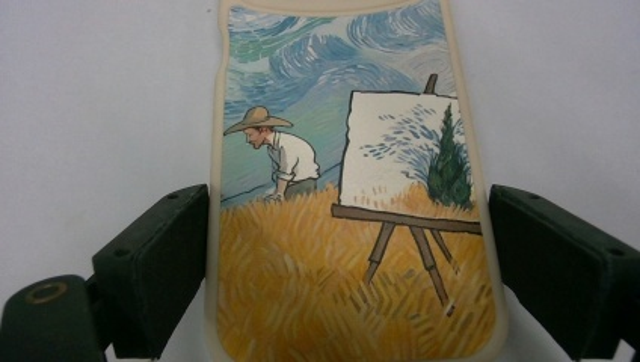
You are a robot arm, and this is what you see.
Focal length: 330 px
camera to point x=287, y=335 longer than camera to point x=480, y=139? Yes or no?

No.

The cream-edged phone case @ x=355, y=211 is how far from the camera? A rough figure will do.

8 cm.

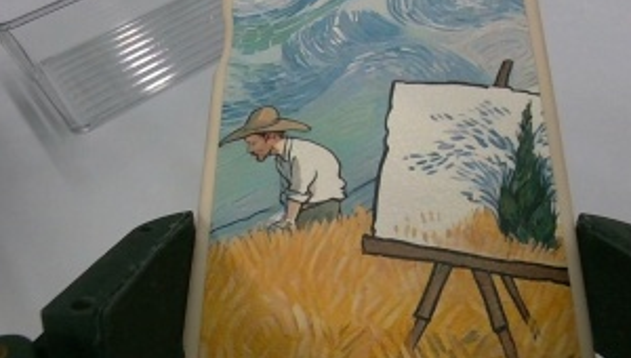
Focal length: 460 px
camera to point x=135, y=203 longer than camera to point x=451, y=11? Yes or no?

Yes.

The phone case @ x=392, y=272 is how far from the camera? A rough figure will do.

8 cm.

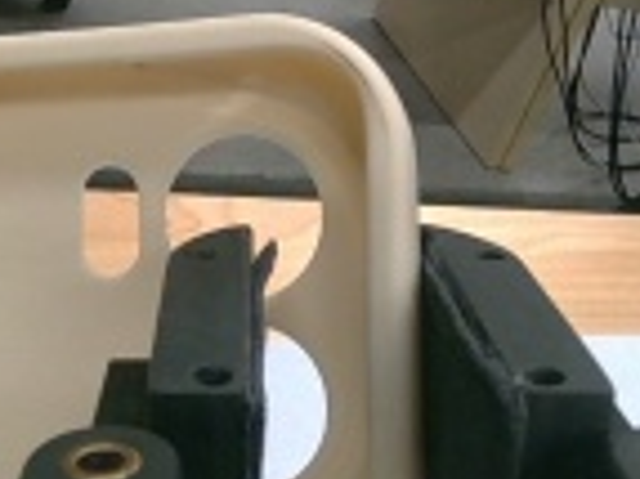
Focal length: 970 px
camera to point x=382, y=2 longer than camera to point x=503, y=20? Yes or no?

Yes.

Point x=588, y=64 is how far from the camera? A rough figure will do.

167 cm.

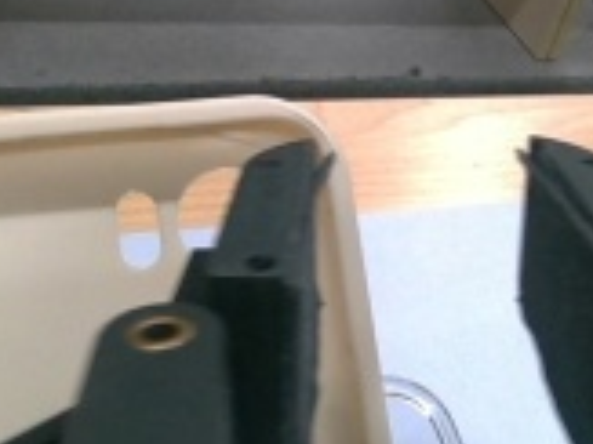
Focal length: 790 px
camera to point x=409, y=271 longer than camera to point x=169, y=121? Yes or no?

Yes.

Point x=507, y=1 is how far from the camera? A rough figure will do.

176 cm.

